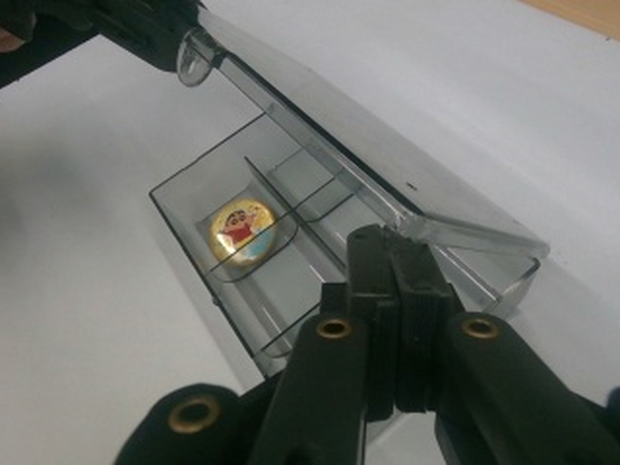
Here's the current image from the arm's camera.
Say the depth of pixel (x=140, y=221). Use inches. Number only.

12.3

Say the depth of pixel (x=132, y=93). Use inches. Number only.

15.8

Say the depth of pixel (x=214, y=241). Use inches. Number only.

10.7

